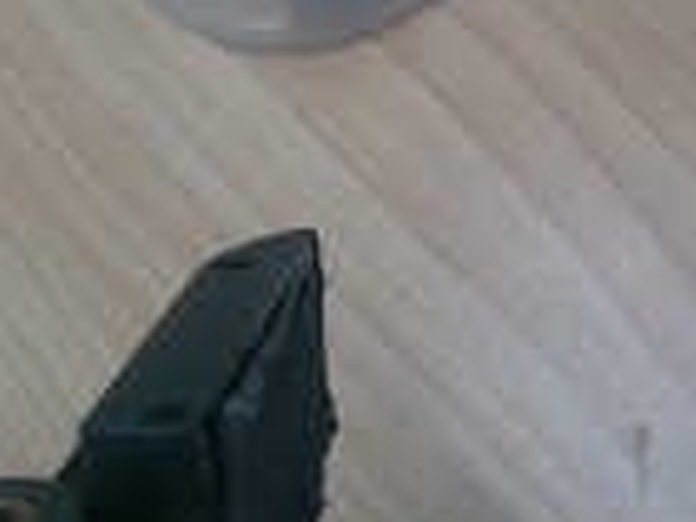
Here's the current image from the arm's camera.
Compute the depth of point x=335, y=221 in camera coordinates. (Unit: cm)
16.2 cm.

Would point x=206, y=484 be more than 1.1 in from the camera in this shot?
Yes.

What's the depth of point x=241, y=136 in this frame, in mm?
167 mm.

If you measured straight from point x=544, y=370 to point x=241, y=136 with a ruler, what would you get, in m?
0.057 m.

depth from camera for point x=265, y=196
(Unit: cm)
16.3 cm.

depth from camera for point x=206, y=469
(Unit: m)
0.071 m.

